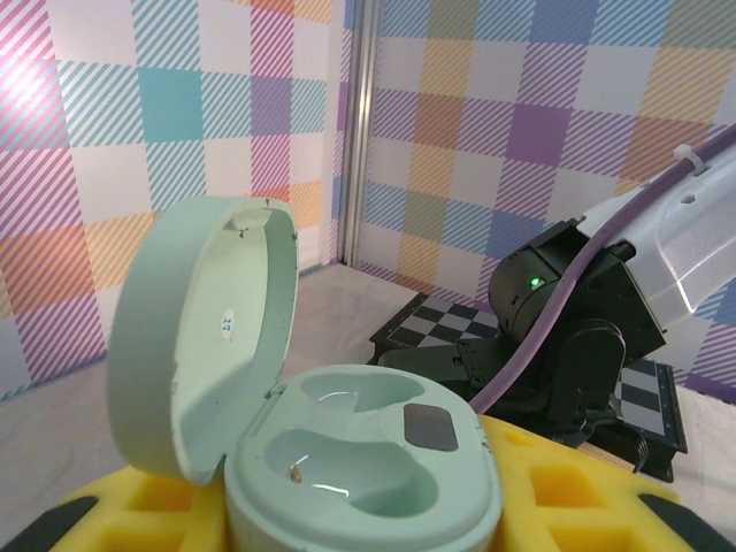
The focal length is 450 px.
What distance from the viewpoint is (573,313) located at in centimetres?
21.8

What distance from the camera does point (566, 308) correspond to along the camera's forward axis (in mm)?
217

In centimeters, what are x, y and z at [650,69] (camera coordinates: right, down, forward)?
(39.5, -28.5, 61.2)

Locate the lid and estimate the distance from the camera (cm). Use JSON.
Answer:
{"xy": [201, 334], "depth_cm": 7.8}

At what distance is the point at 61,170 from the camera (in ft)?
1.615

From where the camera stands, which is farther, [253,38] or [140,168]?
[253,38]

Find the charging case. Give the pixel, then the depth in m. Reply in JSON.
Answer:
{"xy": [357, 472], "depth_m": 0.067}

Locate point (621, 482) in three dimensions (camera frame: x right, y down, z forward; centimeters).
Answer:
(3.8, 3.0, 6.5)

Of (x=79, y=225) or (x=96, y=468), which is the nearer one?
(x=96, y=468)

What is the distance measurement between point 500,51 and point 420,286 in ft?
1.461

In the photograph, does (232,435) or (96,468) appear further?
(96,468)

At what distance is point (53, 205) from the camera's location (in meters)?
0.495

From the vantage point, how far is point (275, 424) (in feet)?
0.240

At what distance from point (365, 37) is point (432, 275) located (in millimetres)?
459

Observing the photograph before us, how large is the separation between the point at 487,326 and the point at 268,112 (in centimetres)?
47.1

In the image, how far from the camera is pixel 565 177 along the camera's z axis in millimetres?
711

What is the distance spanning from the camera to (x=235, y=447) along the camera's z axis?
0.069m

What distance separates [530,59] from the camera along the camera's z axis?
692mm
